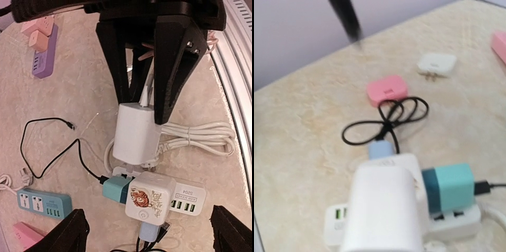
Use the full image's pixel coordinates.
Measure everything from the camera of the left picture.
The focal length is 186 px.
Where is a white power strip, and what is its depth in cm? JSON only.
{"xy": [190, 198], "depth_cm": 27.1}
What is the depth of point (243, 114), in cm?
29.3
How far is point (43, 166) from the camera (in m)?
0.383
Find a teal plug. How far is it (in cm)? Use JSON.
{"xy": [115, 190], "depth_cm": 25.8}
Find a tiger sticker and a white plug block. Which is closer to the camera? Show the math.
Tiger sticker: pixel (140, 198), depth ≈ 23.0 cm
White plug block: pixel (135, 134), depth ≈ 13.2 cm
Comparison: 13.2 < 23.0
Answer: white plug block
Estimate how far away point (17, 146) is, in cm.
41.5
